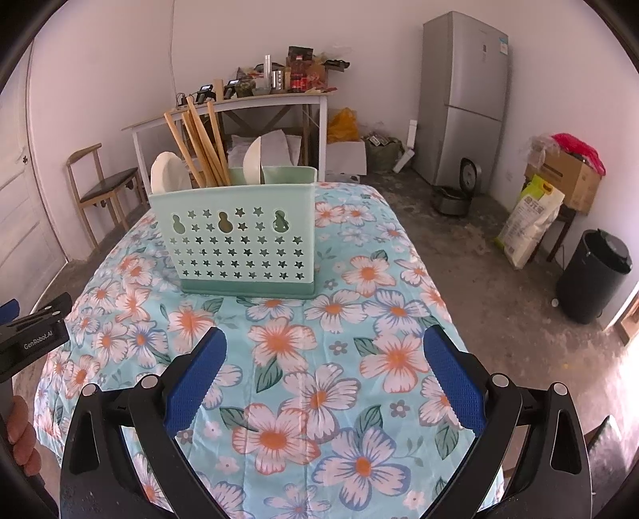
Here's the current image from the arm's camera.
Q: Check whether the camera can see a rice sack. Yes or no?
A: yes
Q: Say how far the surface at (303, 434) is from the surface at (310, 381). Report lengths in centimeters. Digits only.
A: 5.3
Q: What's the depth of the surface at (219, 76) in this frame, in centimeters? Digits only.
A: 167.1
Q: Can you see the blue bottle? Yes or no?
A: no
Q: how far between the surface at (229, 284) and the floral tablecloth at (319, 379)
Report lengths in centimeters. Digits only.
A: 15.7
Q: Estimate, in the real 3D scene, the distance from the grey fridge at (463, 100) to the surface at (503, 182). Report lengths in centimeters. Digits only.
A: 80.1
